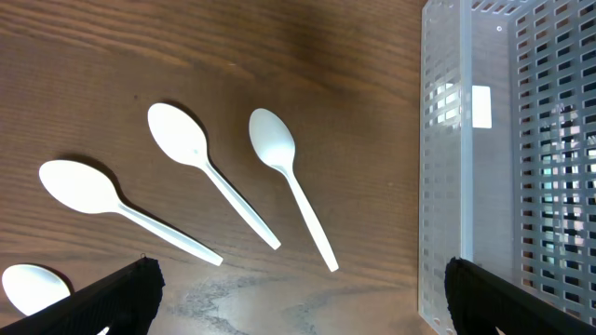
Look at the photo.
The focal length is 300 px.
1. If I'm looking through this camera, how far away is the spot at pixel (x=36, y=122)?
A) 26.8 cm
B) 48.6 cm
A
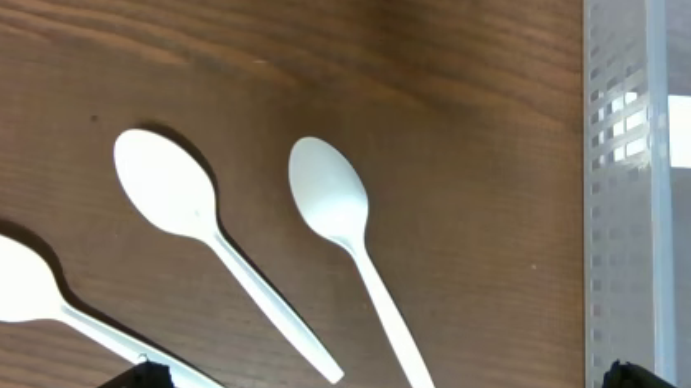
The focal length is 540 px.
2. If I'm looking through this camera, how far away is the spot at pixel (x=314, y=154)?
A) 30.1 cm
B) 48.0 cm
A
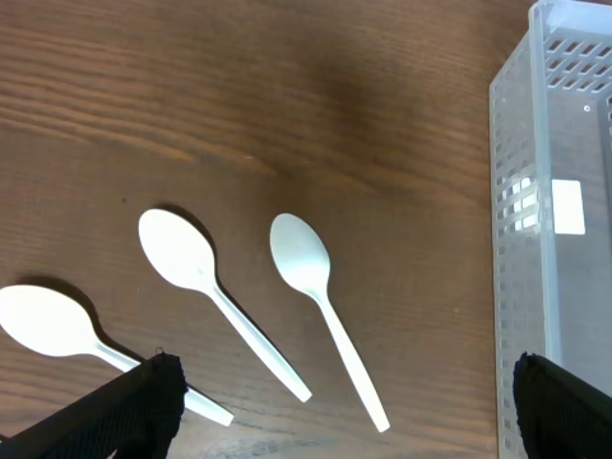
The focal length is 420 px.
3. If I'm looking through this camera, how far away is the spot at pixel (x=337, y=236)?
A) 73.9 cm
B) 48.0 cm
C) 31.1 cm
C
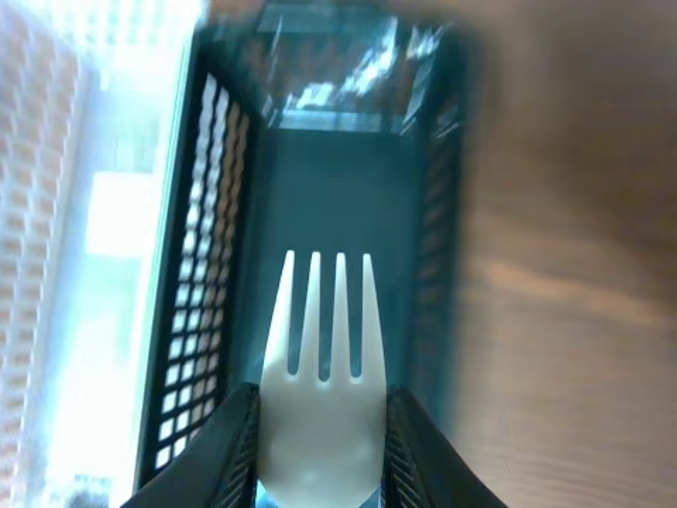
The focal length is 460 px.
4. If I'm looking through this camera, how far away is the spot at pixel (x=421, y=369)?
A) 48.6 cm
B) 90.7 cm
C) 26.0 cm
C
